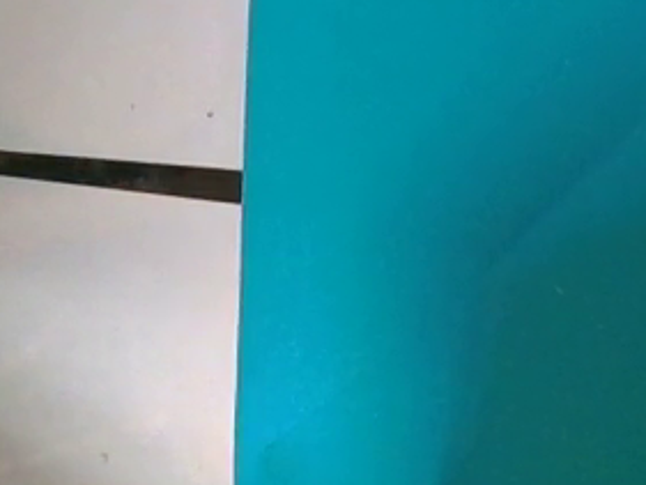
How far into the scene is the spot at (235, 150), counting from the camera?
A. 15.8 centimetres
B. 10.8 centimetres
B.
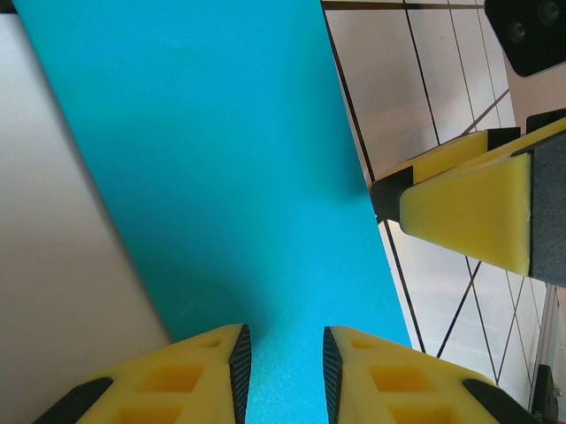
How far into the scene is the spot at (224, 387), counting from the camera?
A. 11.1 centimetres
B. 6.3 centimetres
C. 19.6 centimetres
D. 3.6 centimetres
B.
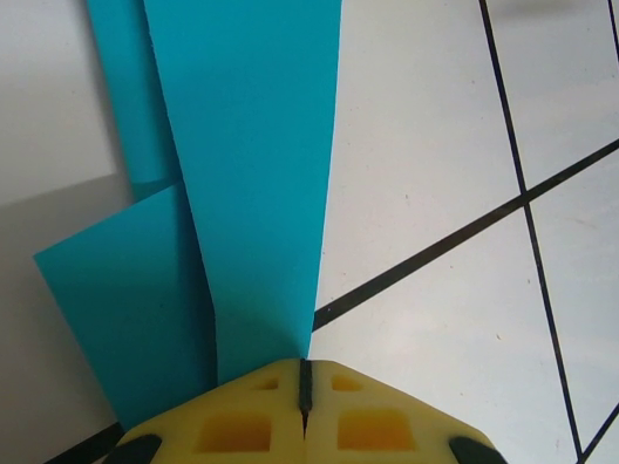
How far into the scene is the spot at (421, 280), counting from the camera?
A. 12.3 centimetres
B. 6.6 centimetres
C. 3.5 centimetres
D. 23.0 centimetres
A.
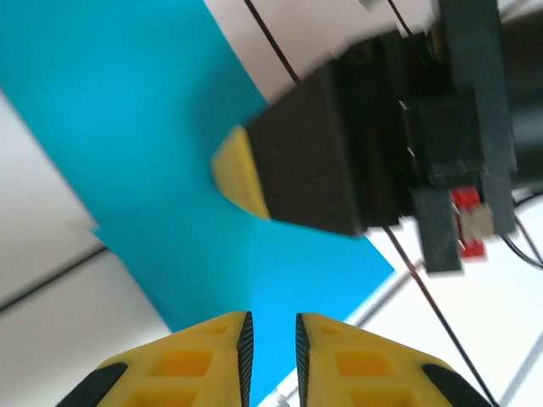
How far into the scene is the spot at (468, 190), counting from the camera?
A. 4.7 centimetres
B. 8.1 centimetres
B.
